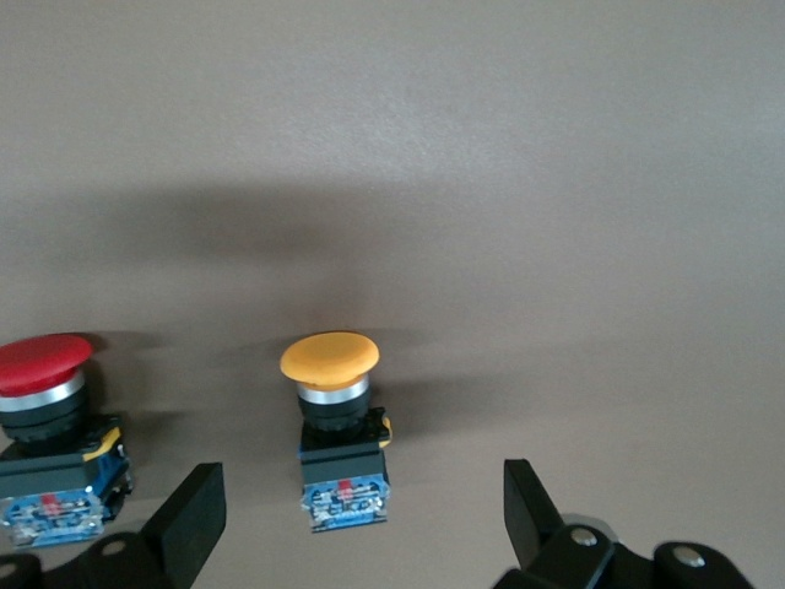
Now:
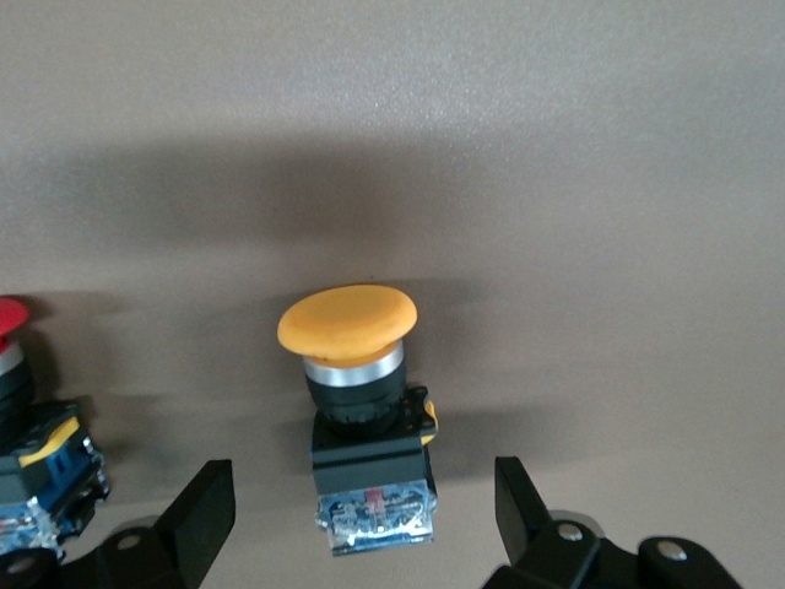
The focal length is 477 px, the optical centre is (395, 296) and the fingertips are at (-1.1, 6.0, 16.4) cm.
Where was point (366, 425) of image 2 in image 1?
[340, 433]
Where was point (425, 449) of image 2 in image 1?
[381, 451]
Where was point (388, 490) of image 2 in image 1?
[354, 481]
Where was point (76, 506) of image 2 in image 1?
[113, 497]
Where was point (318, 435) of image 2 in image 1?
[305, 439]
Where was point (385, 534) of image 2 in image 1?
[352, 515]
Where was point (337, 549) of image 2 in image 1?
[315, 527]
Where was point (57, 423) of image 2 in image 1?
[106, 431]
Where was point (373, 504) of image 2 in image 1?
[343, 492]
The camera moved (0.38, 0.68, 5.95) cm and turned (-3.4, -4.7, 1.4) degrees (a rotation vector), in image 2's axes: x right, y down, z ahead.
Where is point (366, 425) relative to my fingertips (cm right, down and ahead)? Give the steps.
In image 1: (340, 433)
Lens distortion: small
With the camera's turn undone = (340, 433) rotated by (3.4, 4.7, -1.4) degrees = (383, 403)
Shift in y = 403 - 425 = -22 px
Pixels from centre = 403 - 296 = 107 px
Depth = (focal length × move down - pixels from centre × move ahead) / shift = (477 × 0.68 - 107 × 5.95) / (-22) = (324.36 - 636.65) / (-22) = -312.29 / (-22) = 14.2 cm
Right of the camera = (x - centre x) × depth / focal length = (366 - 395) × 14.2 / 477 = -0.9 cm
Down from the camera = (y - centre y) × depth / focal length = (425 - 296) × 14.2 / 477 = 3.8 cm
From the fingertips = (right, down, depth) - fingertips = (-0.9, 3.8, 14.2) - (-1.1, 6.0, 16.4) = (0.2, -2.2, -2.2) cm
Would the fingertips close on that exact spot? no
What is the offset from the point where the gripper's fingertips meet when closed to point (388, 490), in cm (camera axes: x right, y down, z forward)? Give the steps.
In image 1: (354, 481)
Lens distortion: small
With the camera's turn undone = (354, 481) rotated by (3.4, 4.7, -1.4) degrees = (398, 449)
Shift in y = 449 - 490 = -41 px
Pixels from centre = 449 - 296 = 153 px
Depth = (focal length × move down - pixels from centre × move ahead) / shift = (477 × 0.68 - 153 × 5.95) / (-41) = (324.36 - 910.35) / (-41) = -585.99 / (-41) = 14.3 cm
Right of the camera = (x - centre x) × depth / focal length = (388 - 395) × 14.3 / 477 = -0.2 cm
Down from the camera = (y - centre y) × depth / focal length = (490 - 296) × 14.3 / 477 = 5.8 cm
From the fingertips = (right, down, depth) - fingertips = (-0.2, 5.8, 14.3) - (-1.1, 6.0, 16.4) = (0.9, -0.2, -2.1) cm
Would the fingertips close on that exact spot? yes
